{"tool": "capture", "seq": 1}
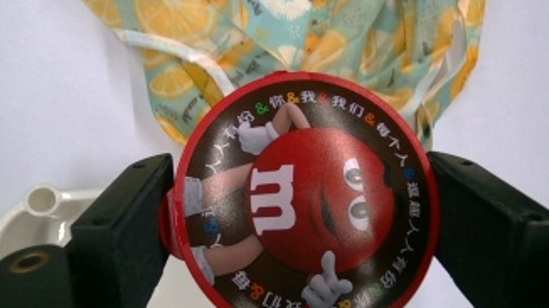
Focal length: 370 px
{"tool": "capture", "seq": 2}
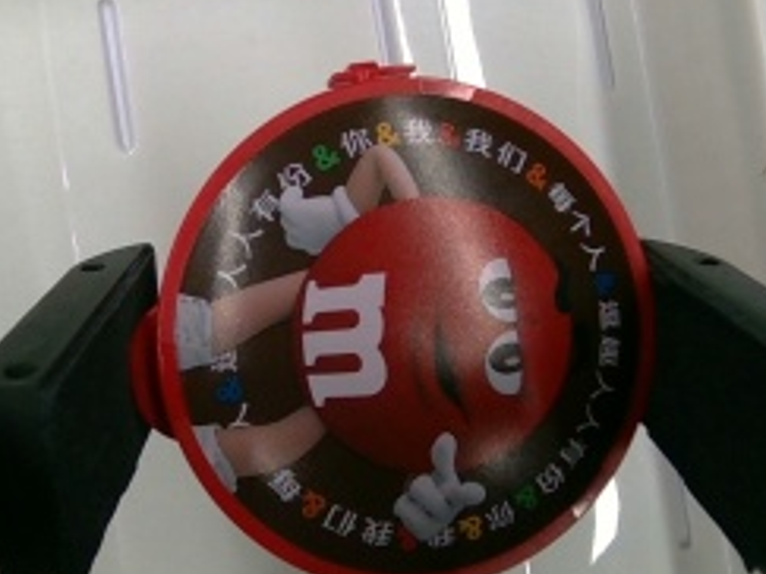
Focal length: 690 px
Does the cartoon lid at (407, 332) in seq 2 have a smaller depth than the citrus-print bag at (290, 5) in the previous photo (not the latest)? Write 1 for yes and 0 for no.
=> 1
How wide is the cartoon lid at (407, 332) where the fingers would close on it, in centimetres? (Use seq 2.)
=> 6.0 cm
